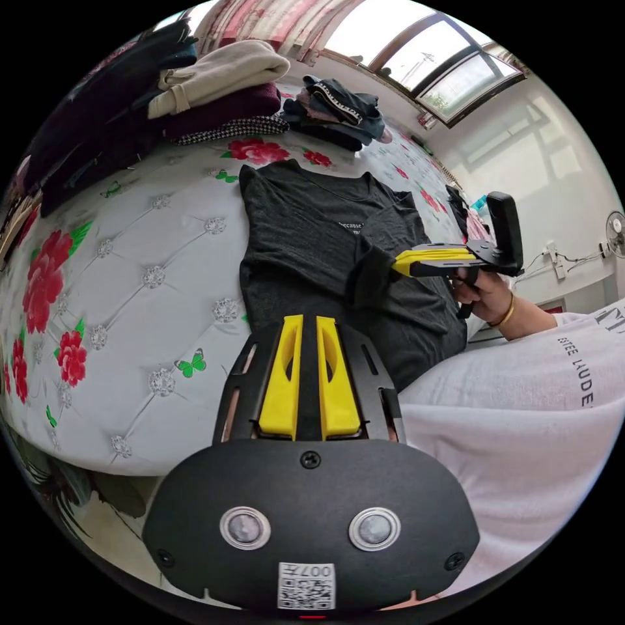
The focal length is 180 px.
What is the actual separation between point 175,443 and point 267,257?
1.048 feet

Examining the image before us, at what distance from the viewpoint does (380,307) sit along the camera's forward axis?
0.36 meters

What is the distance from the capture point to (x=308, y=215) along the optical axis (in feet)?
1.18

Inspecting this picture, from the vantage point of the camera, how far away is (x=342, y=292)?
1.108ft

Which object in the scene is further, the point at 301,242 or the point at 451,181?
the point at 451,181

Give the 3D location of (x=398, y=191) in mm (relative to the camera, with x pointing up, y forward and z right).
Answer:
(528, 613, 347)

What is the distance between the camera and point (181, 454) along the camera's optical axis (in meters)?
0.17

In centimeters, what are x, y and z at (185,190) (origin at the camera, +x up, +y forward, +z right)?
(26.5, 26.9, -27.0)

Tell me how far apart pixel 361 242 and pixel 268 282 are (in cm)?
23.9

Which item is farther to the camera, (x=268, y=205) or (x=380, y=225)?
(x=380, y=225)

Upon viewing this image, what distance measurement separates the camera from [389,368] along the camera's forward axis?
0.34 metres

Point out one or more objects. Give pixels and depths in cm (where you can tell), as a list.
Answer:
- dark gray long sleeve shirt [293,221]: 34.2 cm
- flowered bed [144,260]

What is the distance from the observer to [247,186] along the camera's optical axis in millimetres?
299

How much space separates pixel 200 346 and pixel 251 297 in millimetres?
107

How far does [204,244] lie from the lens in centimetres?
26.9

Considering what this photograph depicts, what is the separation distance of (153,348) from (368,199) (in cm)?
61.8

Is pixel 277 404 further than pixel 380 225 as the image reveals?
No

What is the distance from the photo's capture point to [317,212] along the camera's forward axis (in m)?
0.37
